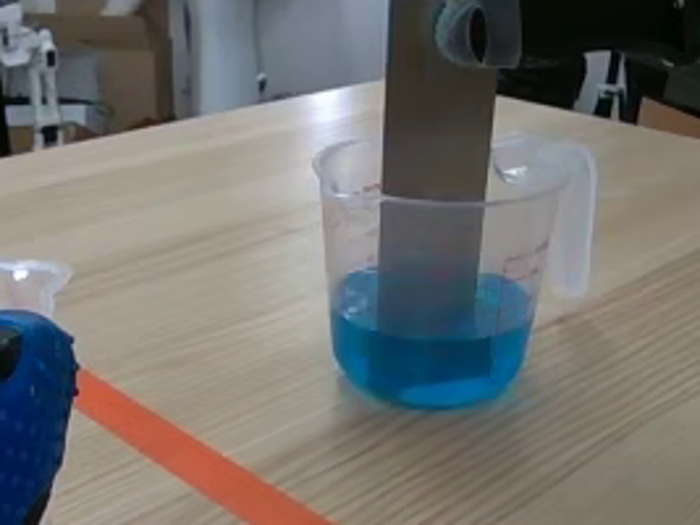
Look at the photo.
Question: What's the z-distance of the liquid seen at (431, 337) from the camera in cm? Number only.
Answer: 37

Question: Which sits closer to the camera, pixel (27, 135) or pixel (410, 463), in this frame?
Answer: pixel (410, 463)

Question: From this vantage point, how far off is pixel (313, 69) in cm? Number only.
Answer: 279

Question: Check if pixel (465, 240) is closer to camera than pixel (35, 48).
Answer: Yes.

Question: Tell me the distance between the camera and pixel (315, 72). (in cm) Number only.
Answer: 279

Question: Length of the straight line joining the liquid seen at (431, 337) and pixel (465, 240) in cm? Number only.
Answer: 4

Question: Depth to pixel (460, 303), please. (in cm) Number only.
Answer: 36

Question: Distance, pixel (410, 463) to pixel (35, 48) in cm? Number only.
Answer: 190

